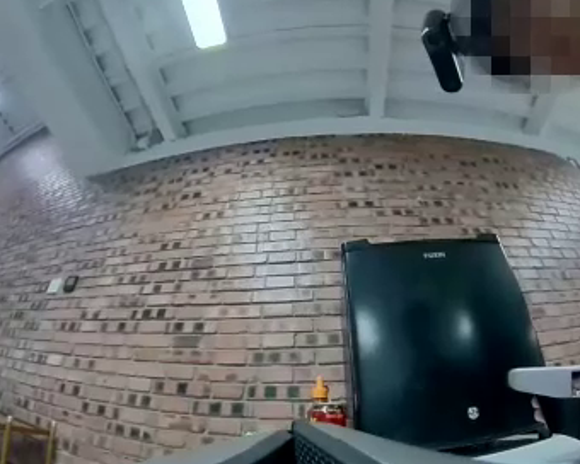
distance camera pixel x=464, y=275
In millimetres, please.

About 504 mm

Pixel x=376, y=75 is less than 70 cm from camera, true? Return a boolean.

False

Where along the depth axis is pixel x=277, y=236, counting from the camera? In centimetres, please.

About 117.0 cm

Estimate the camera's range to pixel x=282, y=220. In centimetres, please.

About 123.1 cm

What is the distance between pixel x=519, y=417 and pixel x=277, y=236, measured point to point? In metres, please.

About 1.044 m

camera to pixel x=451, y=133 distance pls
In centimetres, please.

About 168.5 cm

